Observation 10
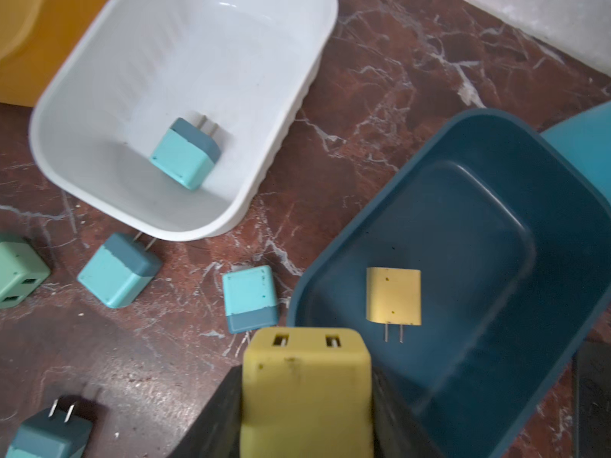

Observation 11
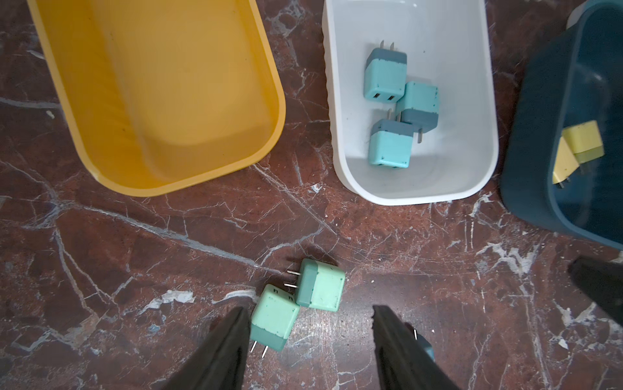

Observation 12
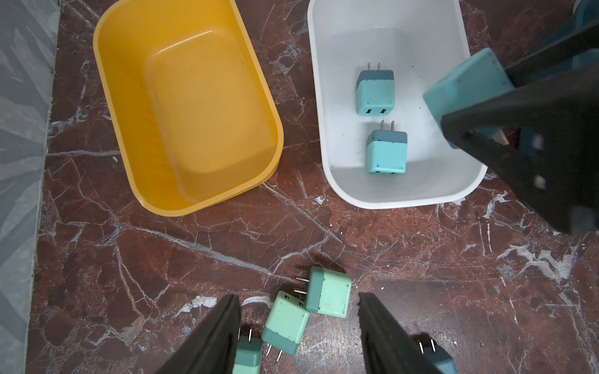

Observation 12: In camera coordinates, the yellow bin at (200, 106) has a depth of 285 millimeters.
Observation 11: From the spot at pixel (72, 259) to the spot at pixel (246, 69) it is 256 millimeters.
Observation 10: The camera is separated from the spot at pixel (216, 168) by 248 millimeters.
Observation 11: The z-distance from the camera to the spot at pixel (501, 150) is 292 millimeters.
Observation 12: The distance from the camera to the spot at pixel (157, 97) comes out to 287 millimeters.
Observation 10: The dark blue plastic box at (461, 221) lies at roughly 252 millimeters from the camera.
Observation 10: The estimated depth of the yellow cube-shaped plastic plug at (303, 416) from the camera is 75 millimeters.
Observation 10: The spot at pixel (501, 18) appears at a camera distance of 301 millimeters.
